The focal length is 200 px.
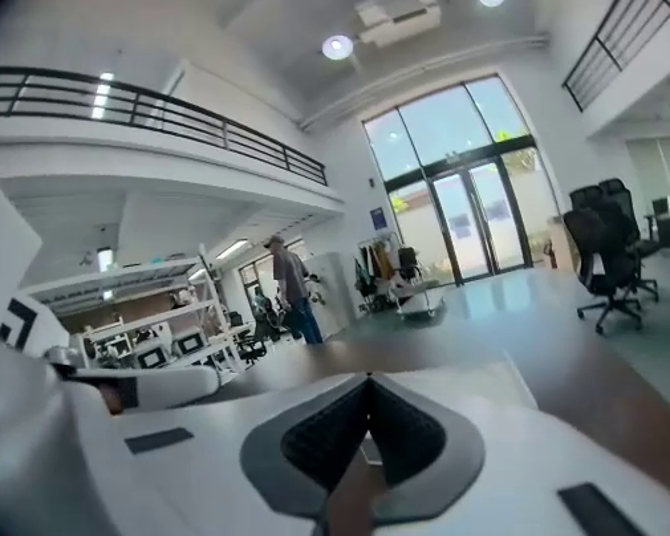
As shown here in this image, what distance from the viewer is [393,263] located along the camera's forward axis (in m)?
4.07

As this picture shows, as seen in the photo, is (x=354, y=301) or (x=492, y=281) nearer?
(x=492, y=281)

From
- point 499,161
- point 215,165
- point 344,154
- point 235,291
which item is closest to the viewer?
point 215,165

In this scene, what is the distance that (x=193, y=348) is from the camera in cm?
173.1

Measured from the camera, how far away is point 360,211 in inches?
175.93

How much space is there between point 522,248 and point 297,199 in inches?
177.77

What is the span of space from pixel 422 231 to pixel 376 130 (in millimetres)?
2797

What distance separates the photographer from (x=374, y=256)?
404.8cm

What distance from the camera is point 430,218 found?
13.164ft

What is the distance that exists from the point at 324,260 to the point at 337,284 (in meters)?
0.63

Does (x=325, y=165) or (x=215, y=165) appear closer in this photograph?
(x=215, y=165)

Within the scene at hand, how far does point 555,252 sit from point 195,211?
611.6 centimetres

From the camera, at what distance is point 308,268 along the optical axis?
4.81m

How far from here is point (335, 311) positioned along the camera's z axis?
14.871ft

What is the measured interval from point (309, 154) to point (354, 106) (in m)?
1.58

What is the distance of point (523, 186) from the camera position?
9.401 feet

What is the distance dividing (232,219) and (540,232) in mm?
6176

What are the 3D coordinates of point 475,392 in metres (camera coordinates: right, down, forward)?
(0.205, 0.189, 0.223)

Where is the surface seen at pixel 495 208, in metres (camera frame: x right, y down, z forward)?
(3.296, -1.286, 3.278)

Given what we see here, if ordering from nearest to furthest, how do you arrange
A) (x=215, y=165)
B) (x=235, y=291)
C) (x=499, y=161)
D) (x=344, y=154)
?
(x=215, y=165), (x=499, y=161), (x=344, y=154), (x=235, y=291)

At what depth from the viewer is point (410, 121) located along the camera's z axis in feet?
12.86

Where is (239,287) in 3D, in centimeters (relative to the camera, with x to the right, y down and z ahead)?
(-336.7, 65.3, 685.2)
